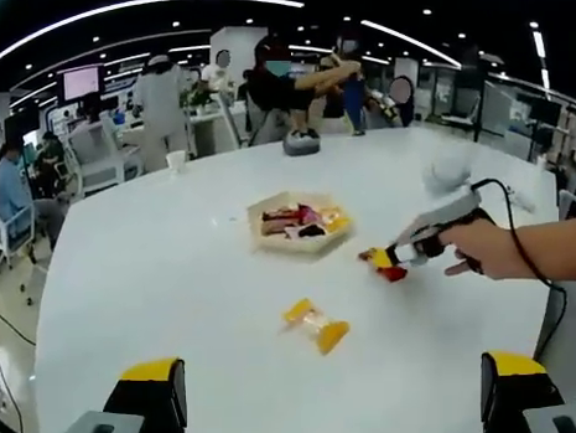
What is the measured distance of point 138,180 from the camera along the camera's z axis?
2.914ft

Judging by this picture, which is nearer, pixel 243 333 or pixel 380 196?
pixel 243 333

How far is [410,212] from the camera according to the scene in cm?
56.7

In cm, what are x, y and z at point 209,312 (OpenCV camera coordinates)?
(-11.3, 13.1, 34.2)

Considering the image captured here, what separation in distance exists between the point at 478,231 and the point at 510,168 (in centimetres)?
123.2

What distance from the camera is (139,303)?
13.96 inches

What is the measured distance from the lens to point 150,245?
49.9 centimetres

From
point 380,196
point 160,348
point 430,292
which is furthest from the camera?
point 380,196

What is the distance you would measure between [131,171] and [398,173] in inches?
79.39

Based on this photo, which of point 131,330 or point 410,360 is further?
point 131,330

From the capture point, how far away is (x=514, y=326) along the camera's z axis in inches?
9.87

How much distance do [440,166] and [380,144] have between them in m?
1.008

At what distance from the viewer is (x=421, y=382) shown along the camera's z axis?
0.723 feet

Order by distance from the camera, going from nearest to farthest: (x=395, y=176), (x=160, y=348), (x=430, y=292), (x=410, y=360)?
(x=410, y=360) → (x=160, y=348) → (x=430, y=292) → (x=395, y=176)

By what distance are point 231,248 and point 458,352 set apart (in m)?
0.407

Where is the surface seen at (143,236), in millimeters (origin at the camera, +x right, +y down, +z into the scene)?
(-331, 38, 530)

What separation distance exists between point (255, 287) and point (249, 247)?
4.18 inches

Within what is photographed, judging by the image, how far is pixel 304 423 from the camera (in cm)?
20.0

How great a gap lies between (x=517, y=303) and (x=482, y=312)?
3.32 inches

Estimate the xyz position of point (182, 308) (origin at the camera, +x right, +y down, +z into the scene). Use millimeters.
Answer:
(-159, 129, 348)

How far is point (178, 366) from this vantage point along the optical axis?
91 millimetres

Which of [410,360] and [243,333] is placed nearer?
[410,360]

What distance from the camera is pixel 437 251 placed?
284 mm
